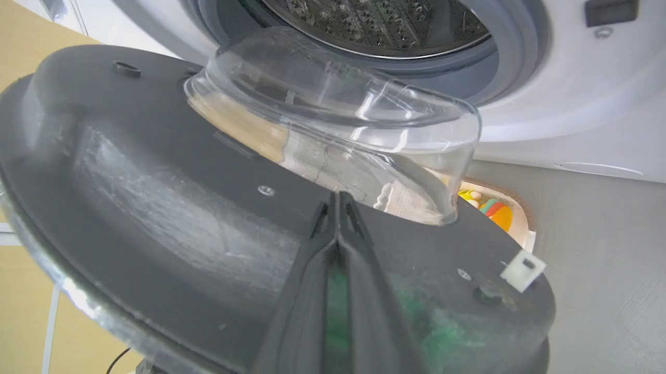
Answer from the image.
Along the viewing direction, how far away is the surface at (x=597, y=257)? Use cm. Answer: 44 cm
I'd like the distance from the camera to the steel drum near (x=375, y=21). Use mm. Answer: 542 mm
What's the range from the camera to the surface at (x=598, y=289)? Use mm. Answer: 428 mm
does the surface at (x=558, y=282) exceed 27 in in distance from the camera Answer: No
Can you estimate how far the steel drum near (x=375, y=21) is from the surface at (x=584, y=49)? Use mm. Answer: 472 mm
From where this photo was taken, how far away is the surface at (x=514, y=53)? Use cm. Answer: 18 cm
